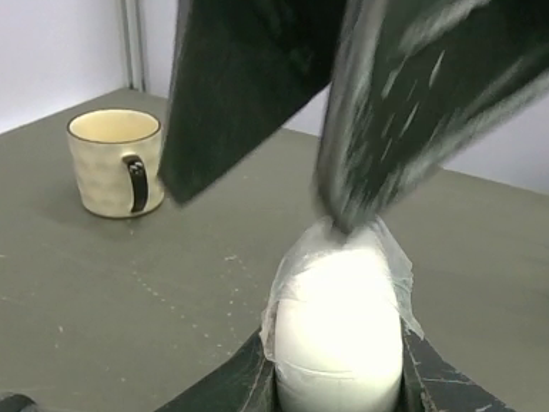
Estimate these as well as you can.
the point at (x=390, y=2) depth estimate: 4.0 in
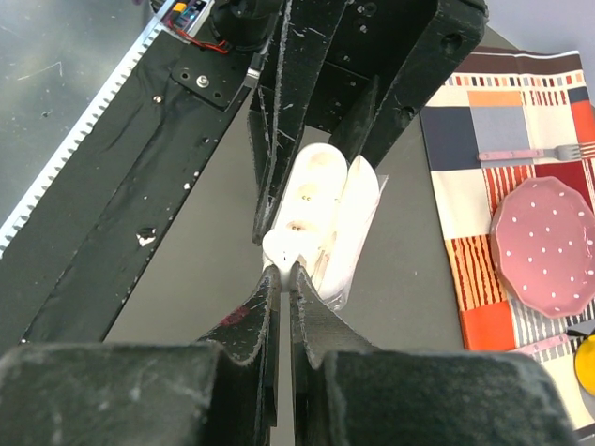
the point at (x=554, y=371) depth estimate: 19.6 in
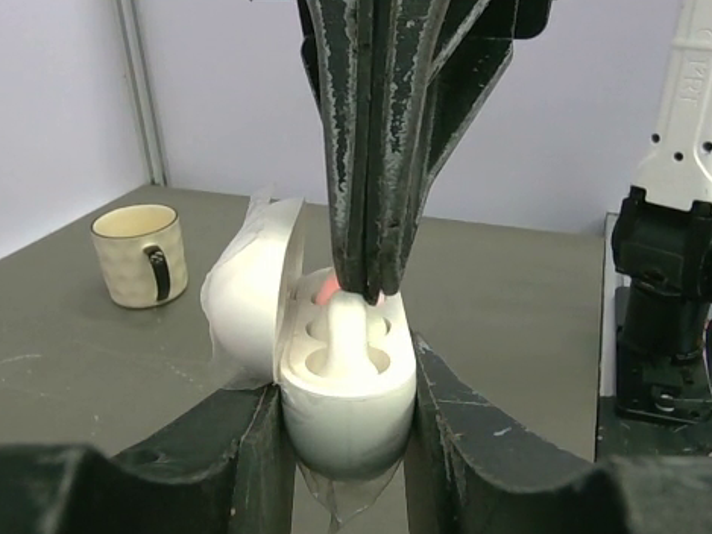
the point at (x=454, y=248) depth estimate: 28.9 in
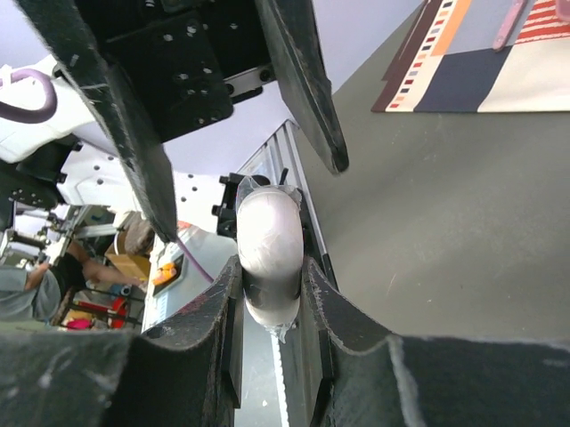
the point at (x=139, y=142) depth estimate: 4.8 in
